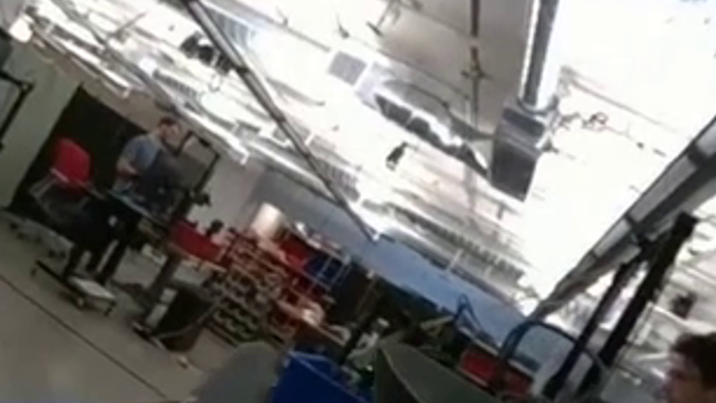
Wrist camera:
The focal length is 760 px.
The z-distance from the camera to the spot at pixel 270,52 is 5.85 meters.
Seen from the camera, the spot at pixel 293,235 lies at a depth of 5.97 meters.
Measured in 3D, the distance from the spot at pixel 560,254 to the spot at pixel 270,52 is 2.64 meters.
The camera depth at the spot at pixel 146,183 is 5.91 meters.
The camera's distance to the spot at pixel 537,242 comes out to 5.82 meters.
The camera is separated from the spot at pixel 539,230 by 5.82 meters.
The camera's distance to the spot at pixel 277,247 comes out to 5.96 meters.
